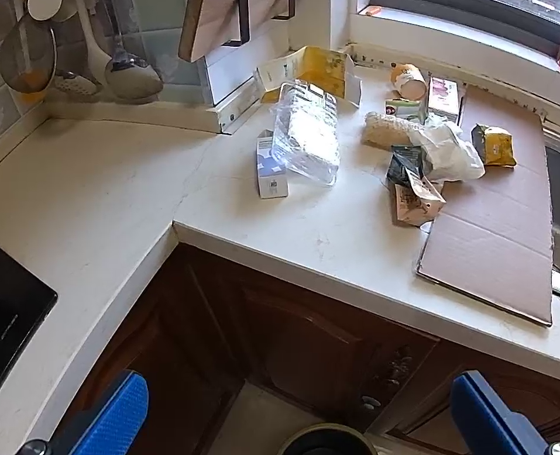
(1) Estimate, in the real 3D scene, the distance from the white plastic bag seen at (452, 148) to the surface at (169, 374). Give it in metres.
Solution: 0.563
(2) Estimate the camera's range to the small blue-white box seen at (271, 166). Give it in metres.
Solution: 0.438
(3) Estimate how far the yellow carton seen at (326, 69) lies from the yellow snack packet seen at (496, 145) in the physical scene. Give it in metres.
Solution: 0.317
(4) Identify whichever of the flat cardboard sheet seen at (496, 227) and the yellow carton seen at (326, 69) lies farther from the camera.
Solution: yellow carton
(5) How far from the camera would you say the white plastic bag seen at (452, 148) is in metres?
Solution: 0.416
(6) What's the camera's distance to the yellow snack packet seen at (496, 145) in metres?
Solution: 0.441
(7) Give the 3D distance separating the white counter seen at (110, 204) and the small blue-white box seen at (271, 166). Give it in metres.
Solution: 0.236
